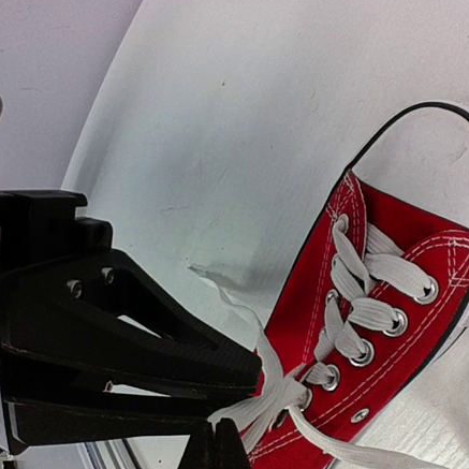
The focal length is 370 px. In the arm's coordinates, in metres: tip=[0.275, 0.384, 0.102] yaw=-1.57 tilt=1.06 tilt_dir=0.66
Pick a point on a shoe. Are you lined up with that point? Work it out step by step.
Shoe: at (399, 266)
Going straight down, the gripper lands at: (318, 408)
Gap right in the image ≈ 0.035 m
Gap up in the image ≈ 0.048 m
Image right, in the arm's axes = (cos(yaw), sin(yaw)) = (cos(-1.57), sin(-1.57)) = (0.001, -1.000)
Image up, in the arm's axes = (-sin(yaw), cos(yaw)) = (1.000, 0.001)
Move = gap right * image right + gap up * image up = 0.035 * (0.001, -1.000) + 0.048 * (1.000, 0.001) = (0.048, -0.035) m
Target = tip + move = (0.275, 0.384) + (0.048, -0.035) = (0.323, 0.349) m
Length of the move = sqrt(0.048^2 + (-0.035)^2) = 0.059 m
Lined up (within 0.02 m)? 0.059 >= 0.02, so no
